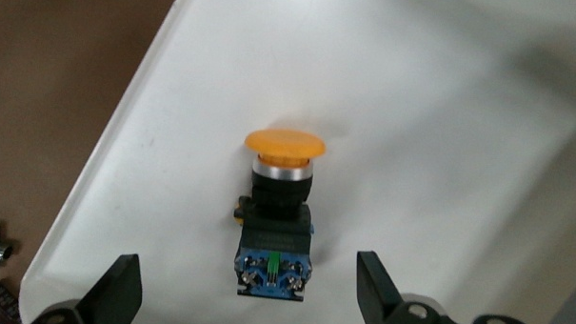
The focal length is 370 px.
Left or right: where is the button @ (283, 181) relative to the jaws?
right
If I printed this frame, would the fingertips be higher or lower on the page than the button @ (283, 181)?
lower
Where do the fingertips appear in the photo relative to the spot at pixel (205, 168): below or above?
below
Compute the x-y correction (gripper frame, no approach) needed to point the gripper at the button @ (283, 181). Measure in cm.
1.5 to the right, then 3.2 up
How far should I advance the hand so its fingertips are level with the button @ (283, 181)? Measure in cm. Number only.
1.4
